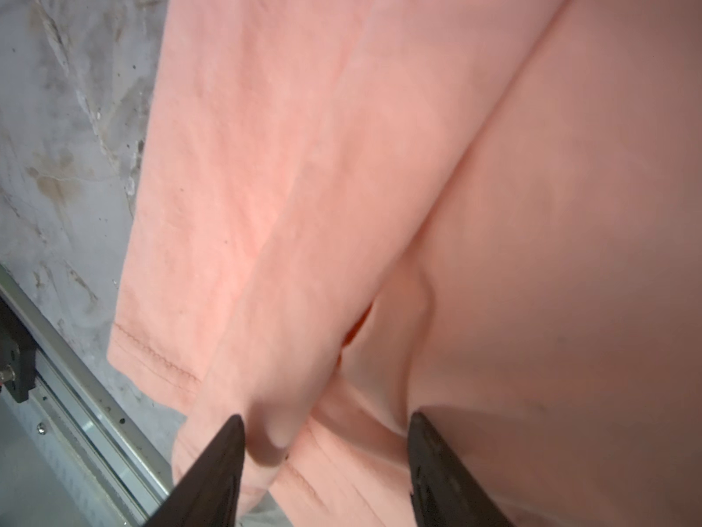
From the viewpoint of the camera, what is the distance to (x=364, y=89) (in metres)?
0.07

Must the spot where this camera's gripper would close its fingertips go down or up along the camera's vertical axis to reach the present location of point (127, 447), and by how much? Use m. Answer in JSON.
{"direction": "down", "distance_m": 0.064}

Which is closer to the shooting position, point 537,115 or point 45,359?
point 537,115

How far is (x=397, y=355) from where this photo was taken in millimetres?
87

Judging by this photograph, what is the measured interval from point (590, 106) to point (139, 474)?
0.28m

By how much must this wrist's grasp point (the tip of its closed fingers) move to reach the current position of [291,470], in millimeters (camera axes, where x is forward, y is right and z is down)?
(25, -15, 29)

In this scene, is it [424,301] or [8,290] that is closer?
[424,301]

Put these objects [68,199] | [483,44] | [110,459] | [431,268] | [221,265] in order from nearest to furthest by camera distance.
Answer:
[483,44]
[431,268]
[221,265]
[68,199]
[110,459]

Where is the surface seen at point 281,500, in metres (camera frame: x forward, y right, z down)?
(0.126, -0.030, 0.095)

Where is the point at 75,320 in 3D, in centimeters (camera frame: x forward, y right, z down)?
(18.0, -18.2, 3.5)

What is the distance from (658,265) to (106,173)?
20.5 centimetres

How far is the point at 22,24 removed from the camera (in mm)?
141

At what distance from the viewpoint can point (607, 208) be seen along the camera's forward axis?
0.07 meters

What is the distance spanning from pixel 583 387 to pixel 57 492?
1.323 ft

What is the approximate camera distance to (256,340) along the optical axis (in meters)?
0.09

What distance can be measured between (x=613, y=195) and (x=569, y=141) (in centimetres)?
1.4

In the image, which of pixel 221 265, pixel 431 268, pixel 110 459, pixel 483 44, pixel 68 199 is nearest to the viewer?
pixel 483 44

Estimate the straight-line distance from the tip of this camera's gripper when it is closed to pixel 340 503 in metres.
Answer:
0.04

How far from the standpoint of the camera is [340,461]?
0.11 meters

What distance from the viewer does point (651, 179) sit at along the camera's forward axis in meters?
0.07

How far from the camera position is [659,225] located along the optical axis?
0.07 metres

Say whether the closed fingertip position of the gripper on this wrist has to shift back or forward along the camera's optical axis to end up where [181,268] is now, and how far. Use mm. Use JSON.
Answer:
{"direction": "forward", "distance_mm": 24}

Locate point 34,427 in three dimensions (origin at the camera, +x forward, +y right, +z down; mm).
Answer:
(242, -284, 137)

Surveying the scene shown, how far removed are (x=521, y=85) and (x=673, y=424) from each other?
8.0cm

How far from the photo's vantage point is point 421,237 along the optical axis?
8.2 centimetres

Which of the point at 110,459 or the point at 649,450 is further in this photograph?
the point at 110,459
